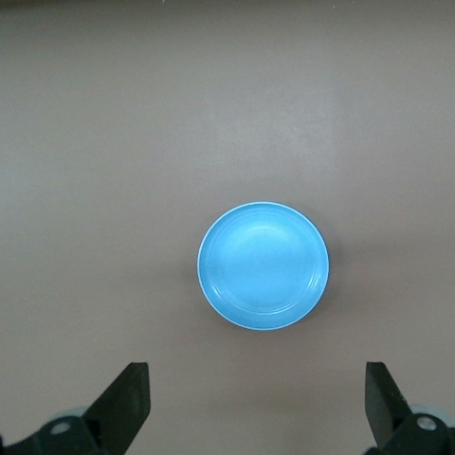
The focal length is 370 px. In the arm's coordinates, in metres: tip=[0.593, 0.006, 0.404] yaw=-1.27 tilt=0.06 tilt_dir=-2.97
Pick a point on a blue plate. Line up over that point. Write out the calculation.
Blue plate: at (263, 253)
Going straight down, the gripper lands at: (277, 232)
Error right in the picture ≈ -0.023 m
Error up in the picture ≈ -0.033 m
Picture right, in the arm's axes = (cos(yaw), sin(yaw)) = (cos(-1.27), sin(-1.27)) = (0.296, -0.955)
Picture up, in the arm's axes = (-sin(yaw), cos(yaw)) = (0.955, 0.296)
Move = error right · picture right + error up · picture up = -0.023 · (0.296, -0.955) + (-0.033) · (0.955, 0.296) = (-0.038, 0.012) m
New position = tip + move = (0.593, 0.006) + (-0.038, 0.012) = (0.555, 0.018) m
Distance to move = √((-0.038)² + 0.012²) = 0.040 m
Lined up before moving (within 0.02 m)? 0.040 ≥ 0.02, so no
